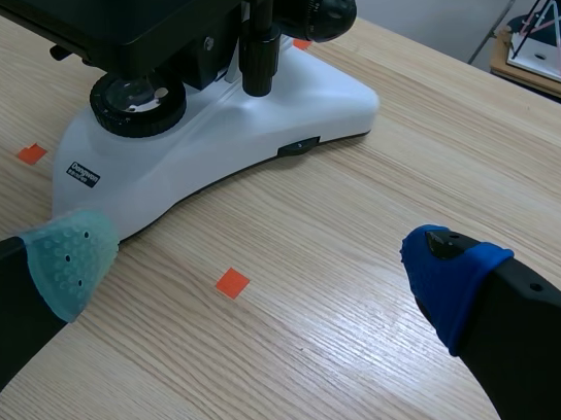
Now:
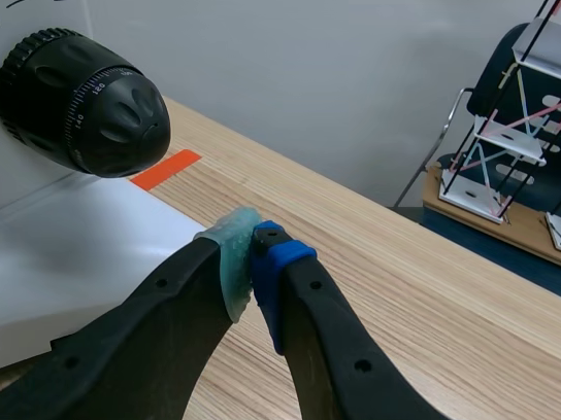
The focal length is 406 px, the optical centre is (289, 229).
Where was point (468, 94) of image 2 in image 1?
out of view
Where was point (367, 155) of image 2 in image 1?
[433, 25]
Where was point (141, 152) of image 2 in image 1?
[345, 24]
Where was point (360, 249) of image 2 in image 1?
[450, 95]
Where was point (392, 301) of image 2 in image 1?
[475, 129]
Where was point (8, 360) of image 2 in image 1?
[261, 157]
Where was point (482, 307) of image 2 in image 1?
[542, 132]
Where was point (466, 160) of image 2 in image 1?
[539, 20]
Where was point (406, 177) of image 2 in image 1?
[473, 45]
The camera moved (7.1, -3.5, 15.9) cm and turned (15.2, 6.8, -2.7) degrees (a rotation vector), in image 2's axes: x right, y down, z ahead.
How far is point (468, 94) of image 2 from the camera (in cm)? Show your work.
Same point in image 1: out of view, so can't triangulate
Estimated depth ≈ 111.3 cm
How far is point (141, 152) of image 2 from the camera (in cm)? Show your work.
Same point in image 1: (345, 24)
Lens distortion: small
Without the rotation = (345, 24) rotated by (-15.2, -6.8, 2.7) degrees = (300, 148)
Shift in x = 300 − 141 = 159 px
Pixels from centre = 300 − 289 = 11 px
Depth = (focal length × move right − pixels from centre × move ahead) / shift = (406 × 7.1 − 11 × 15.9) / 159 = (2882.6 − 174.9) / 159 = 2707.7 / 159 = 17.0 cm
